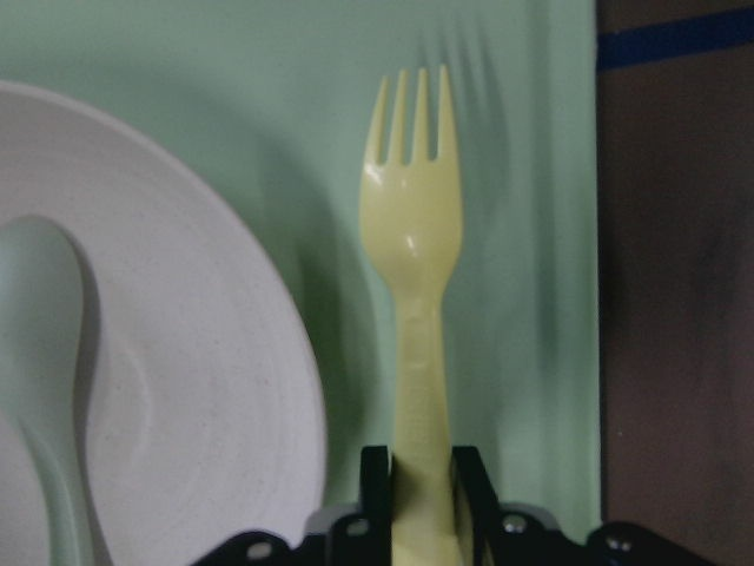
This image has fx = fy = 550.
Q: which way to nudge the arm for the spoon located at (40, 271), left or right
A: Left
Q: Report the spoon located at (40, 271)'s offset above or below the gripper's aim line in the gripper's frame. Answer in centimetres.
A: 6.0 centimetres up
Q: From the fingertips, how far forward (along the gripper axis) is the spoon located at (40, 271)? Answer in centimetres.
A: Approx. 1.6 centimetres
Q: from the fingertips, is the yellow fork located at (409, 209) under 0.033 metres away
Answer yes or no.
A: No
